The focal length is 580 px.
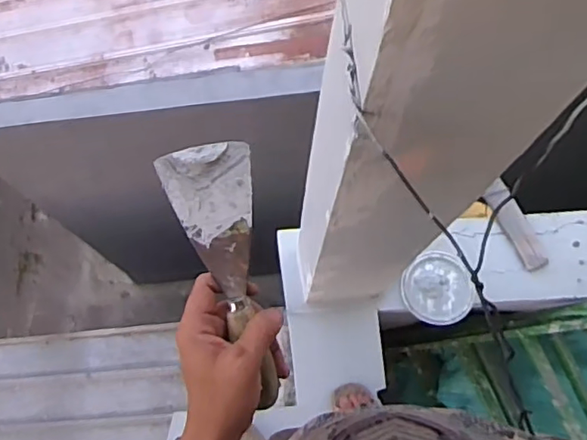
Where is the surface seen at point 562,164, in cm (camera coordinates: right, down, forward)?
(89.7, -18.6, 199.0)

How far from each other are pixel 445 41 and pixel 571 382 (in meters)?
1.452

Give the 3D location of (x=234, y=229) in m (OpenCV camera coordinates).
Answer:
(-0.044, 0.007, 0.423)

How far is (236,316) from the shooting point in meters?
0.432

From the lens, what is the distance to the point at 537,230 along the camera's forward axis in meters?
1.514

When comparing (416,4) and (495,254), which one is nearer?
(416,4)

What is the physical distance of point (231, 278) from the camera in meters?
0.432

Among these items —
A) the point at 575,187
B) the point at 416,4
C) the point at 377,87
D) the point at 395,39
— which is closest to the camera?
the point at 416,4

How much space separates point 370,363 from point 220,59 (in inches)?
74.86

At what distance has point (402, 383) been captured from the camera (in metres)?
2.179

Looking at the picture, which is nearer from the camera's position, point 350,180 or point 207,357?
point 207,357

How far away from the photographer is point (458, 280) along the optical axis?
1470 millimetres

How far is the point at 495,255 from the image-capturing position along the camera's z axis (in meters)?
1.522

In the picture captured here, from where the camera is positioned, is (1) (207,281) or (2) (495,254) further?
(2) (495,254)

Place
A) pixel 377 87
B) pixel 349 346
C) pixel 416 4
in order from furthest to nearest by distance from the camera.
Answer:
1. pixel 349 346
2. pixel 377 87
3. pixel 416 4

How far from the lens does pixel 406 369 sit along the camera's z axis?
7.223 ft

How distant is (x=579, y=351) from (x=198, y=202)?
1920 mm

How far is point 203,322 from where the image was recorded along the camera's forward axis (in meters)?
0.431

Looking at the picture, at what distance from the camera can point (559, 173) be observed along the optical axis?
1.994 meters

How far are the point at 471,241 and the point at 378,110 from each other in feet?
3.539

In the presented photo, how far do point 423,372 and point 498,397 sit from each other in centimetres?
37.2

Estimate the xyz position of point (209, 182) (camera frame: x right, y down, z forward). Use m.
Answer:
(-0.061, -0.027, 0.417)

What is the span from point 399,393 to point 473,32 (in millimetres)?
1955
